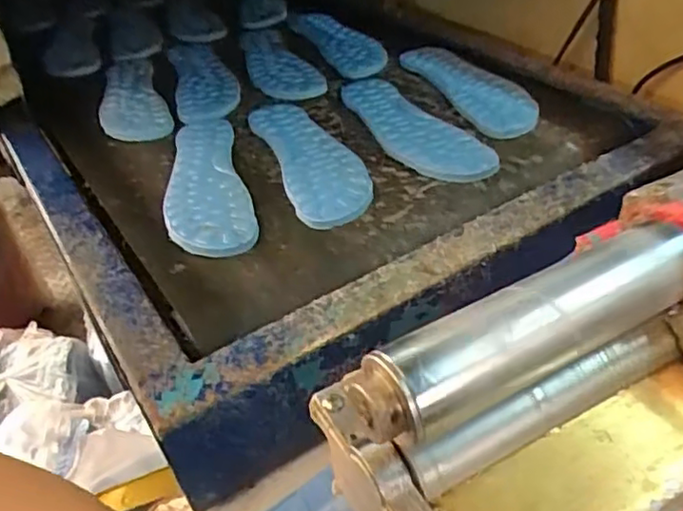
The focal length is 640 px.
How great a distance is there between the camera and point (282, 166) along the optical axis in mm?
648

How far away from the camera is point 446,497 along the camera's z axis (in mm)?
258

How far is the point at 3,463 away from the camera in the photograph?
0.274 meters

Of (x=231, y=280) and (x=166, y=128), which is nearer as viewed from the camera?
(x=231, y=280)

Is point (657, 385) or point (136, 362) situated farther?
point (136, 362)

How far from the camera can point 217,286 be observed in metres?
0.523

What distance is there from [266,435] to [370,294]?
0.424 ft

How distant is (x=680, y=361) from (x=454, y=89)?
1.611 ft

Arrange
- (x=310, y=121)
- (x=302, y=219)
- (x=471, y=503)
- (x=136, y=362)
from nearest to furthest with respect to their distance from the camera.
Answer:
(x=471, y=503)
(x=136, y=362)
(x=302, y=219)
(x=310, y=121)

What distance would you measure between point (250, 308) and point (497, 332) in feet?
0.938

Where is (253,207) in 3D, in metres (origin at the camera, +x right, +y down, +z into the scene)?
(-0.082, -0.045, 0.599)

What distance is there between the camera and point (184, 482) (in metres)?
0.447

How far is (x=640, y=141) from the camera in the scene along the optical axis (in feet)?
2.104

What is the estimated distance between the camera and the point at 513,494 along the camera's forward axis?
0.845 feet

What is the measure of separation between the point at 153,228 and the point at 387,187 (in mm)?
227

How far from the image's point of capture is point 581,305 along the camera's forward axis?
0.889 feet

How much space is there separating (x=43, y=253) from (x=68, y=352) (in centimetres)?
65.8

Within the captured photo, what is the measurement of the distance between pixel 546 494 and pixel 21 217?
1829mm

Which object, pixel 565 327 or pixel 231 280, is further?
pixel 231 280

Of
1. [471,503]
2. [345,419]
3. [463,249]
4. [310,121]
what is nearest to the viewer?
[471,503]

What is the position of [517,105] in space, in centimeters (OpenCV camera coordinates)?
(19.2, -16.3, 70.1)

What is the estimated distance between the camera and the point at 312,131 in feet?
2.297

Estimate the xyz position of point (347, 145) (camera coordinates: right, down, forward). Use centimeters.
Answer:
(0.7, -11.7, 68.3)
